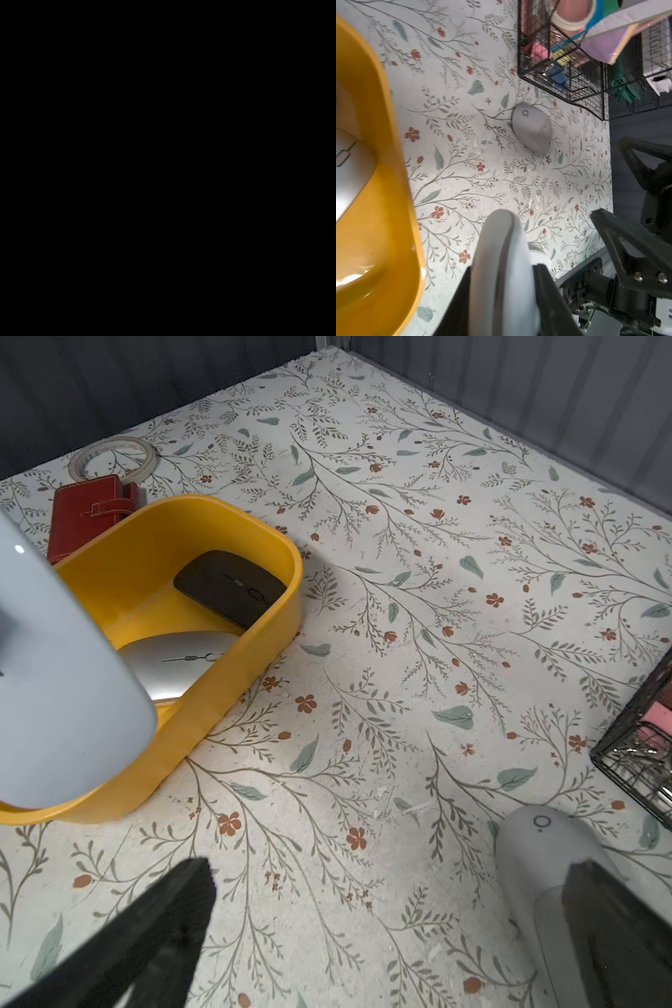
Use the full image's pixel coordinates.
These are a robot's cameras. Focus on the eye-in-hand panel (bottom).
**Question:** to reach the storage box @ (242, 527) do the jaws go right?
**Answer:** nope

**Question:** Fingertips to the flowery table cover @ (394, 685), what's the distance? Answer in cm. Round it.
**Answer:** 22

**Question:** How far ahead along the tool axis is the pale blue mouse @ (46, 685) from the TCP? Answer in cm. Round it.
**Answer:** 5

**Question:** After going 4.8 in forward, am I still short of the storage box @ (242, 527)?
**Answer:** yep

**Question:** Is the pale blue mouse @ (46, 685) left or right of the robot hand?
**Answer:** left

